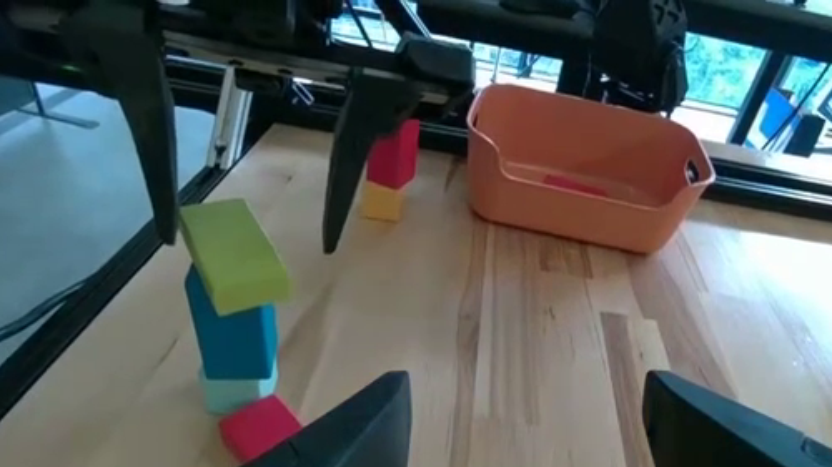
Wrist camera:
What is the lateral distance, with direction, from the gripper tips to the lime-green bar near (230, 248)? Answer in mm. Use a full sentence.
Lining my fingers up with the lime-green bar near (230, 248) takes a sideways move of 114 millimetres left.
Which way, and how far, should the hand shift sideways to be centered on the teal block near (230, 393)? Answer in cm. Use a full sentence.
I need to move sideways to line up with the teal block near (230, 393), and the move is 13.7 centimetres left.
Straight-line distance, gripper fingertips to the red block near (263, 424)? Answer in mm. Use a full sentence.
Distance from the claw tips to the red block near (263, 424) is estimated at 200 millimetres.
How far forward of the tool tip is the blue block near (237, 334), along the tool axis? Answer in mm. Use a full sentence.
The remaining forward travel before the fingers are even with the blue block near (237, 334) is 125 millimetres.
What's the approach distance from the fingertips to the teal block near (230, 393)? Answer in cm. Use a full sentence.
Along the gripper's pointing direction, the teal block near (230, 393) lies ahead of the fingertips by 13.9 centimetres.
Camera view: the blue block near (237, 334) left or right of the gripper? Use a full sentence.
In this image, the blue block near (237, 334) sits on the gripper's left.
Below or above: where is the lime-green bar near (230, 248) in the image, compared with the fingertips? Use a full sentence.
In the image, the lime-green bar near (230, 248) is above the fingertips.
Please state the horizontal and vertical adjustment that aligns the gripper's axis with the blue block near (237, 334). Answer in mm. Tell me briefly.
Shift 121 millimetres left and 44 millimetres down.
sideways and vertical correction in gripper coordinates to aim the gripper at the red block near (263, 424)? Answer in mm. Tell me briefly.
Move 119 millimetres left and 94 millimetres down.
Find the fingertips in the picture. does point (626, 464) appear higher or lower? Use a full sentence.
Point (626, 464) is lower in the picture.
